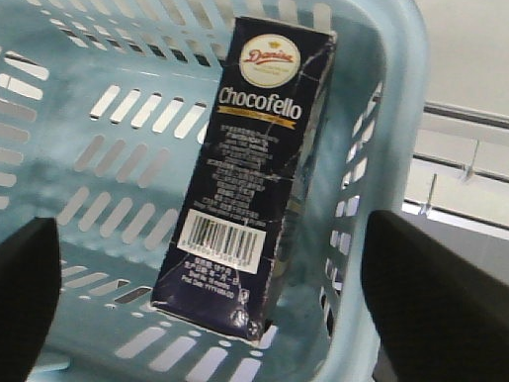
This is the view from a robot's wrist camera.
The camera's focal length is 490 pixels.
Operator: Give me a length estimate for the box at <254, 173>. In millimeters, please.
Robot: 117
Operator: Compute the depth of the box at <254, 173> in camera coordinates. In millimeters, please.
Robot: 176
Operator: What's the actual width across the box at <254, 173>? In millimeters, please.
Robot: 38
